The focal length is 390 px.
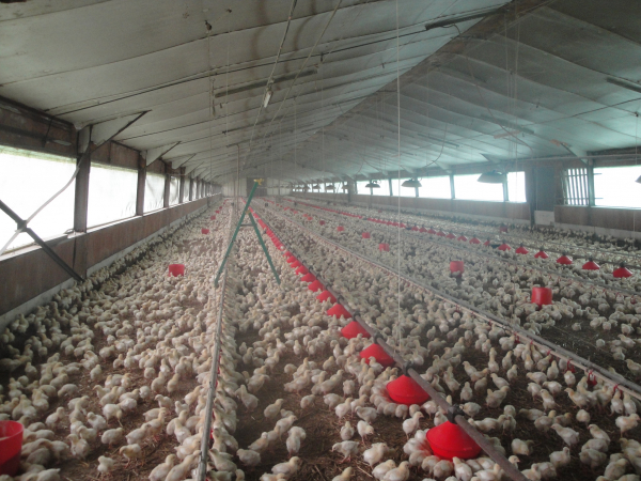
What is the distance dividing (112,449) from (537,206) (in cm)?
1526

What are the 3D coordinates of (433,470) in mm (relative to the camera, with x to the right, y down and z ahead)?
(619, 1265, 2148)

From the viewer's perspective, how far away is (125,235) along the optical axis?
9.25m

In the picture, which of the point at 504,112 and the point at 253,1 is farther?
the point at 504,112

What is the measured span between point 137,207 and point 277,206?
1535 centimetres

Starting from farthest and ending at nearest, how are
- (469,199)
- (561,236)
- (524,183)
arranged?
(469,199) → (524,183) → (561,236)

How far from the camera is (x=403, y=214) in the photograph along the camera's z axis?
20.5 meters

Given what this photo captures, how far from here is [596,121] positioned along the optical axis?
29.9 ft

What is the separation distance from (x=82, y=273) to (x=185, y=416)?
5.00 meters

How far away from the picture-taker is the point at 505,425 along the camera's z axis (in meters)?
2.55

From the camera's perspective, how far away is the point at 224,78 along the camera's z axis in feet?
18.3

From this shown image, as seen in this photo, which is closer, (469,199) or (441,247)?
(441,247)

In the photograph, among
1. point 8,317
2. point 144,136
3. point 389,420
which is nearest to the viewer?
point 389,420

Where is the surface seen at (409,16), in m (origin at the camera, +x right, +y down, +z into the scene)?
(1.19, -2.99, 5.22)

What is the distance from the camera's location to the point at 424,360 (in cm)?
373

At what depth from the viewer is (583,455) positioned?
226 centimetres

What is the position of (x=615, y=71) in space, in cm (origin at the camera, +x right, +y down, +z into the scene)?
(494, -283, 654)

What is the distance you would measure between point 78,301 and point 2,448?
381 cm

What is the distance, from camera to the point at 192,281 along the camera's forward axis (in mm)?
6652

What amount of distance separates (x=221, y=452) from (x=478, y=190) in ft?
59.3

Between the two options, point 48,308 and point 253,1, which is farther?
point 48,308

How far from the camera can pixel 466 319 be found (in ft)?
15.0

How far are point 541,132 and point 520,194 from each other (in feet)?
18.6
